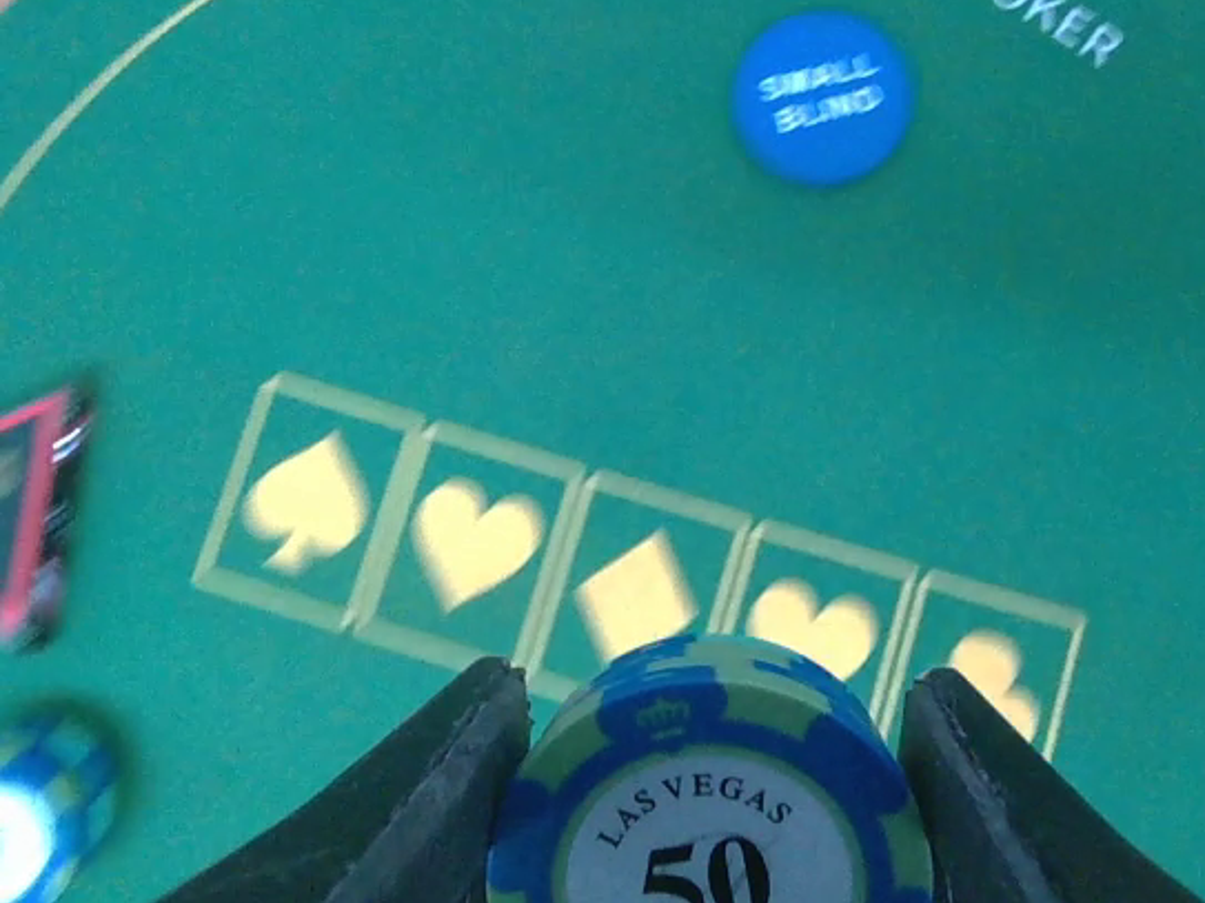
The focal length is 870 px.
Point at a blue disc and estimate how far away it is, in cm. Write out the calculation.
Position in the image: (822, 83)
Edges: (733, 98), (913, 98)
Apparent size = 913 - 733 = 180 px
Real size ≈ 4.9 cm
Depth = focal length * real size / apparent size = 870 * 4.9 / 180 = 23.7 cm
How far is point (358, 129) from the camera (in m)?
0.237
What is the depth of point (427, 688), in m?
0.222
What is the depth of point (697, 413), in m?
0.229
